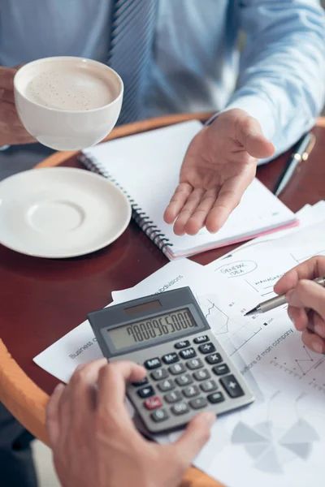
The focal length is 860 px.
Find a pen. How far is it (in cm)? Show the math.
Pixel: (295, 161)
Edges: (275, 194), (312, 134)
Span in pixels = √((312 − 275)² + (194 − 134)²) = 70 px
True span ≈ 7.8 cm
Distance = focal length × true span / span in pixels = 860 × 7.8 / 70 = 95.8 cm
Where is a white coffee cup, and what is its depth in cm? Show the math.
Pixel: (67, 101)
Edges: (15, 94), (120, 108)
Span in pixels = √((120 − 15)² + (108 − 94)²) = 106 px
True span ≈ 9.4 cm
Distance = focal length × true span / span in pixels = 860 × 9.4 / 106 = 76.3 cm
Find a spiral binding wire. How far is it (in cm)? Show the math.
Pixel: (135, 207)
Edges: (84, 154), (167, 253)
Span in pixels = √((167 − 84)² + (253 − 154)²) = 129 px
True span ≈ 12.7 cm
Distance = focal length × true span / span in pixels = 860 × 12.7 / 129 = 84.7 cm
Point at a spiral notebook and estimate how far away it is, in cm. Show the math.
Pixel: (160, 182)
Edges: (85, 149), (293, 224)
Span in pixels = √((293 − 85)² + (224 − 149)²) = 221 px
True span ≈ 22.8 cm
Distance = focal length × true span / span in pixels = 860 × 22.8 / 221 = 88.7 cm
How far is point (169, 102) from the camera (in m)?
1.14
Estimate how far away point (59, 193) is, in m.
0.86
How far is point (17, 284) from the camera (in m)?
0.78
